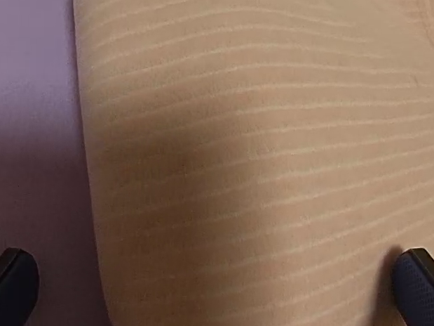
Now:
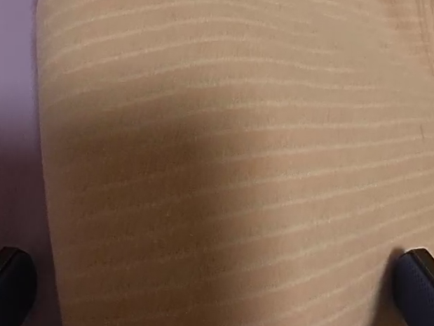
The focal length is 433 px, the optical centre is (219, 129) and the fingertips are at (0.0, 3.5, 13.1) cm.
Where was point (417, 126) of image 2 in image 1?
[413, 81]
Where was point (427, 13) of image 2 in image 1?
out of view
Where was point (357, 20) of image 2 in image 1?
out of view
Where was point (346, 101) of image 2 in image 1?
[345, 54]
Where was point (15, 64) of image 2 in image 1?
[52, 31]
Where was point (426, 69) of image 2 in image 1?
[421, 31]
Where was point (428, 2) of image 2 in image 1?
out of view
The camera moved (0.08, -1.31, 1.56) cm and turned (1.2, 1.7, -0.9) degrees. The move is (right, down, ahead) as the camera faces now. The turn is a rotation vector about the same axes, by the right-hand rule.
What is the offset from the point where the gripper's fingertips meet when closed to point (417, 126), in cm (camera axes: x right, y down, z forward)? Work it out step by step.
Same point in image 1: (413, 81)
Lens distortion: too large to triangulate
Depth by eye ~ 12.6 cm
Right of the camera ~ 6.2 cm
Down from the camera ~ -0.1 cm
From the fingertips = (right, down, depth) - fingertips = (6.2, -0.1, 12.6) - (0.0, 3.5, 13.1) = (6.2, -3.6, -0.5) cm
Between the fingers? no
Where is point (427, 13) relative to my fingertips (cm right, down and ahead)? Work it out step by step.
Same point in image 1: out of view, so can't triangulate
Depth by eye ~ 16.1 cm
Right of the camera ~ 8.6 cm
Down from the camera ~ -4.8 cm
From the fingertips = (right, down, depth) - fingertips = (8.6, -4.8, 16.1) - (0.0, 3.5, 13.1) = (8.6, -8.3, 3.0) cm
Between the fingers? no
